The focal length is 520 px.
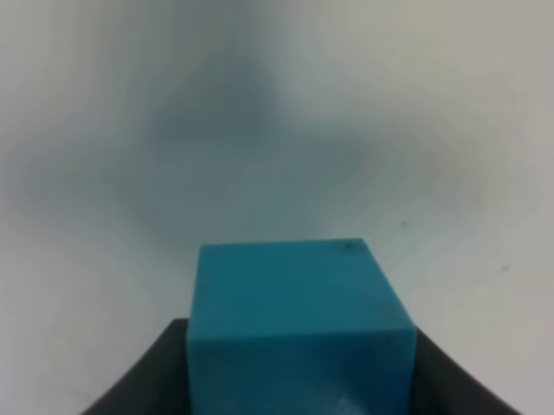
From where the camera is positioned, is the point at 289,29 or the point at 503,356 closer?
the point at 289,29

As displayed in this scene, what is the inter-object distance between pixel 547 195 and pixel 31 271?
0.625 ft

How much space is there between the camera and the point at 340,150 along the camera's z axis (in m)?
0.18

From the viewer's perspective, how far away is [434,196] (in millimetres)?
193

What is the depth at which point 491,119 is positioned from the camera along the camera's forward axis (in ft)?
0.61

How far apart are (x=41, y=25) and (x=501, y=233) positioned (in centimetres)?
17.5

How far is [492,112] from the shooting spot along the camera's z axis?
0.604 ft

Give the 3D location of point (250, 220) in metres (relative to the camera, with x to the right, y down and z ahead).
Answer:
(-0.009, 0.006, 0.192)

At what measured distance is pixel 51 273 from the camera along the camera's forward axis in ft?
0.64

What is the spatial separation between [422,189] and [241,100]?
0.07 meters

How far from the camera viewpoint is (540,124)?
18.7cm

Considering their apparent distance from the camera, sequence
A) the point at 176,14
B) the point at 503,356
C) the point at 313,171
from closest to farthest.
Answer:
the point at 176,14 → the point at 313,171 → the point at 503,356

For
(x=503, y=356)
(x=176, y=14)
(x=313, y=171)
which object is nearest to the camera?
(x=176, y=14)

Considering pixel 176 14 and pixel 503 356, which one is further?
pixel 503 356

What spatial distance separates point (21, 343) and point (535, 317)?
0.20 m

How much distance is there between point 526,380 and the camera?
0.22 metres

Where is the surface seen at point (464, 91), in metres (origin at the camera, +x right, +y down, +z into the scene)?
(0.064, -0.039, 0.181)

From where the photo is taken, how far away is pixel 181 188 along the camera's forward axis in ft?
0.61

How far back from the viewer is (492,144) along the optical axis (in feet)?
0.62

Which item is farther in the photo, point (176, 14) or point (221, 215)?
point (221, 215)

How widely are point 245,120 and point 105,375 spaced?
0.12 m

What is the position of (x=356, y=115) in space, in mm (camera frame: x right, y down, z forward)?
(28, -31, 181)

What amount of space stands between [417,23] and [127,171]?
0.11 meters
